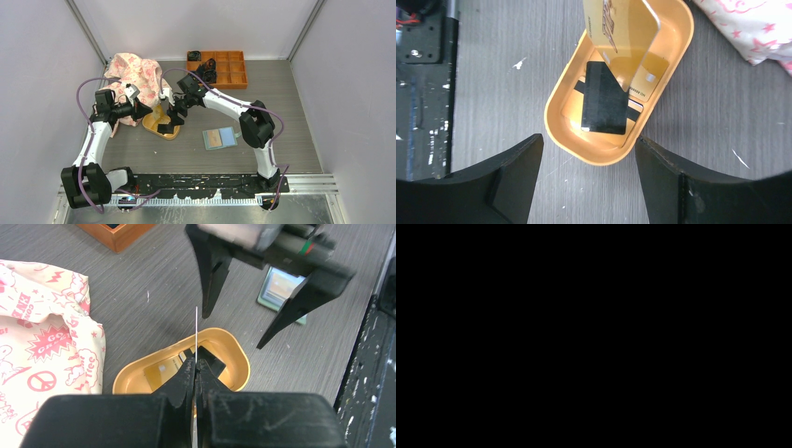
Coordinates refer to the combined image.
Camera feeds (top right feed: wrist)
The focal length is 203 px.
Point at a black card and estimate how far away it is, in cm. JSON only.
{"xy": [604, 100], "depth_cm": 24.2}
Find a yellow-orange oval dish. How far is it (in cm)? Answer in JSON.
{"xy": [557, 125], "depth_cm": 24.4}
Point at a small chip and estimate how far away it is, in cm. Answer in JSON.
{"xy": [650, 74], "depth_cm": 23.4}
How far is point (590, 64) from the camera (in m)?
0.246
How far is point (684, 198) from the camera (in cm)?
7.2
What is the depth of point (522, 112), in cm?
27.2
